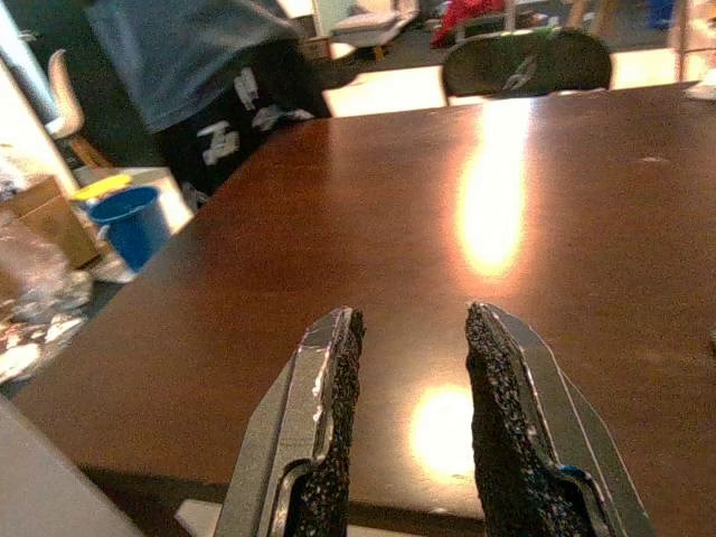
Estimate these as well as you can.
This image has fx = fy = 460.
Estimate the camera's range to the point at (662, 384). In millimeters, please. A rough figure will do.
approx. 268 millimetres
Estimate the camera's range to the point at (26, 449). In millimeters, please. A rough figure will do.
approx. 239 millimetres
Estimate the camera's range to the point at (69, 496). In millimeters, please. A rough figure will do.
approx. 262 millimetres
